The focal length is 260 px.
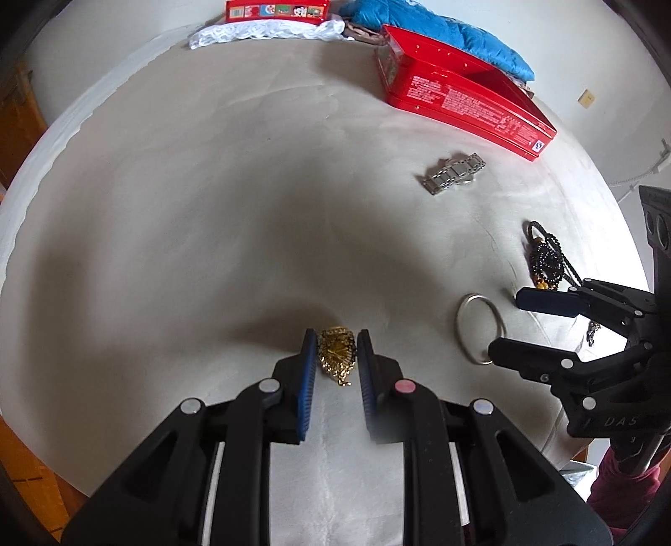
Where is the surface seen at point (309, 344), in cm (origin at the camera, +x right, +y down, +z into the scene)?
(-1.2, 2.9, 10.8)

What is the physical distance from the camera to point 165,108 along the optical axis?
0.641 feet

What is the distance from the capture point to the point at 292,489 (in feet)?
0.33

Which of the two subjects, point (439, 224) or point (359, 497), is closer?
point (359, 497)

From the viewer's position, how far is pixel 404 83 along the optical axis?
0.702 ft

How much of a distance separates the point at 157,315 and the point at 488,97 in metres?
0.37

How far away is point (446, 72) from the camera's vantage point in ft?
0.62

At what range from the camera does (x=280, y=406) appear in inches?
2.92

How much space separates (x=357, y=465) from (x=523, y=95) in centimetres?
53.1

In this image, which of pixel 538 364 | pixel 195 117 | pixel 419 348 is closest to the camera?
pixel 538 364

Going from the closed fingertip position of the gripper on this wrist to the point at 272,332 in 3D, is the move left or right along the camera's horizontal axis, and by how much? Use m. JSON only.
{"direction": "left", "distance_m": 0.034}

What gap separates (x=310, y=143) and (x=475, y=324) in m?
0.19

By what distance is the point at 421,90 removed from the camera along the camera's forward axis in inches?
8.54

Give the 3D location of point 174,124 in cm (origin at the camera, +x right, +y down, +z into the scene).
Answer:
(-16.1, -15.1, 18.5)

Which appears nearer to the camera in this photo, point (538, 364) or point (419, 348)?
point (538, 364)

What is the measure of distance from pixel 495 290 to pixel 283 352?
15.2 centimetres

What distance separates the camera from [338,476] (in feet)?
0.35

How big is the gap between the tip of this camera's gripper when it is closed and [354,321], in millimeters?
17

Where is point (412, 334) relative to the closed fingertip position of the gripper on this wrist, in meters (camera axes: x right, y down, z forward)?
(0.044, -0.001, 0.012)

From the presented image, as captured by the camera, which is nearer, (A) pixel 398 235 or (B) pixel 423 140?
(A) pixel 398 235

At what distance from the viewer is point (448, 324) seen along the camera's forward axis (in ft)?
0.49

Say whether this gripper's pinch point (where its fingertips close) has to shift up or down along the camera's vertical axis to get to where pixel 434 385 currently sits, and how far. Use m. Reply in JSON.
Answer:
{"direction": "down", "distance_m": 0.028}

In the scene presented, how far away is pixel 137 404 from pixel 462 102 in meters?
0.39

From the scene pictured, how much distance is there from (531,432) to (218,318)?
231mm

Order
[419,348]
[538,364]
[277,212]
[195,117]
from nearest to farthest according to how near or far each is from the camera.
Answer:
[538,364], [419,348], [277,212], [195,117]

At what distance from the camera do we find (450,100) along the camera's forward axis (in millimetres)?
222

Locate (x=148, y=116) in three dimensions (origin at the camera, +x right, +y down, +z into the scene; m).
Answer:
(-0.211, -0.178, 0.188)
